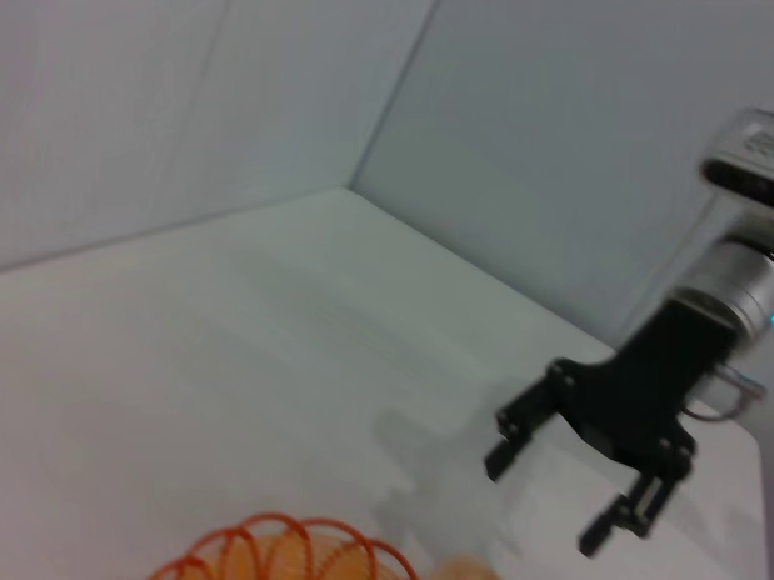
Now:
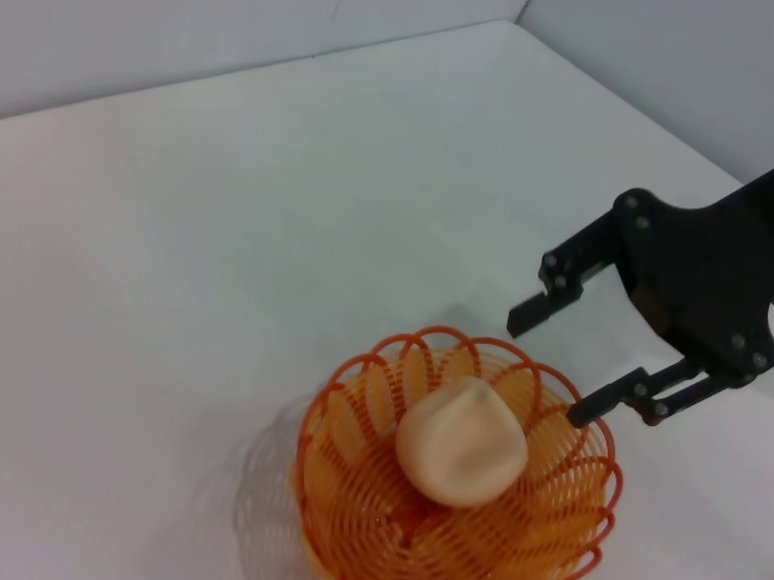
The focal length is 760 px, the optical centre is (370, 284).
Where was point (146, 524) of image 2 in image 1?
out of view
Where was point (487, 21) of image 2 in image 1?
[322, 185]
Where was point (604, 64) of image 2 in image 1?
[434, 219]
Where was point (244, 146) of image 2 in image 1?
[64, 332]
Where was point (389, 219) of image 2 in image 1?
[224, 393]
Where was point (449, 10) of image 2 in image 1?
[283, 179]
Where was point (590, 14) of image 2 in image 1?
[416, 176]
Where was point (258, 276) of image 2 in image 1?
[73, 477]
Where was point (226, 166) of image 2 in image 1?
[43, 356]
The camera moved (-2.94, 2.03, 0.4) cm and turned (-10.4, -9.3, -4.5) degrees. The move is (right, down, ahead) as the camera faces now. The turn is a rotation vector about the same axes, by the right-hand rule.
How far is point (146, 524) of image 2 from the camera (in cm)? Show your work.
Match in image 1: out of view, so can't triangulate
Depth ~ 31.2 cm
